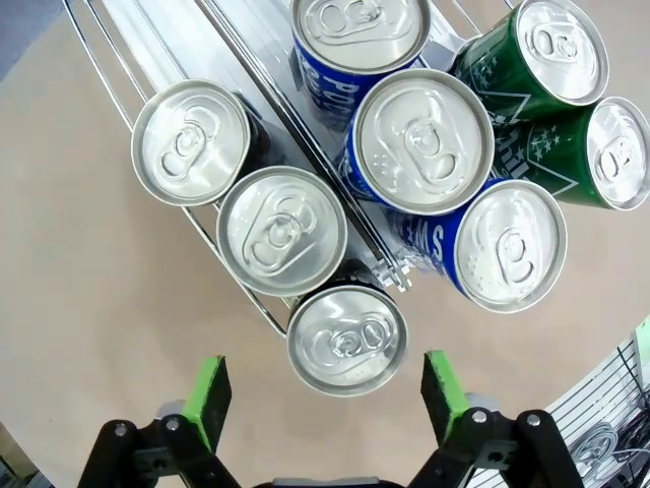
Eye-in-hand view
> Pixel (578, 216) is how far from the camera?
Approximately 27.1 cm.
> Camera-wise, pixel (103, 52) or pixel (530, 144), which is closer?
Pixel (530, 144).
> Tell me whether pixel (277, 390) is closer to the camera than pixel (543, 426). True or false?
False.
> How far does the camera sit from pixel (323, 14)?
Approximately 11.5 cm.
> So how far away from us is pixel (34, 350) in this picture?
Approximately 28.6 cm.
